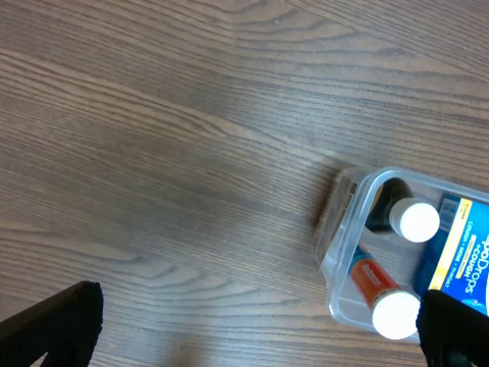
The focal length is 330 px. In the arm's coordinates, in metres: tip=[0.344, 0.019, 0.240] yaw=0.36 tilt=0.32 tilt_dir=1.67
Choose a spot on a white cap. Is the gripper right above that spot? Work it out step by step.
White cap: at (415, 220)
Spot straight below the gripper: (237, 180)
Error right in the image ≈ 0.125 m
Error up in the image ≈ -0.013 m
Image right, in the arm's axes = (cos(yaw), sin(yaw)) = (cos(0.36), sin(0.36)) = (0.936, 0.352)
Image up, in the arm's axes = (-sin(yaw), cos(yaw)) = (-0.352, 0.936)
Move = error right × image right + error up × image up = 0.125 × (0.936, 0.352) + (-0.013) × (-0.352, 0.936) = (0.122, 0.032) m
Goal = tip + move = (0.344, 0.019) + (0.122, 0.032) = (0.466, 0.051) m
Distance to move = √(0.122² + 0.032²) = 0.126 m
Lined up (within 0.02 m)? 0.126 ≥ 0.02, so no
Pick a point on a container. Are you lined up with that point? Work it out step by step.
Container: at (396, 253)
Spot straight below the gripper: (237, 180)
Error right in the image ≈ 0.176 m
Error up in the image ≈ -0.081 m
Image right, in the arm's axes = (cos(yaw), sin(yaw)) = (cos(0.36), sin(0.36)) = (0.936, 0.352)
Image up, in the arm's axes = (-sin(yaw), cos(yaw)) = (-0.352, 0.936)
Move = error right × image right + error up × image up = 0.176 × (0.936, 0.352) + (-0.081) × (-0.352, 0.936) = (0.193, -0.014) m
Goal = tip + move = (0.344, 0.019) + (0.193, -0.014) = (0.537, 0.005) m
Distance to move = √(0.193² + (-0.014)²) = 0.194 m
Lined up (within 0.02 m)? 0.194 ≥ 0.02, so no
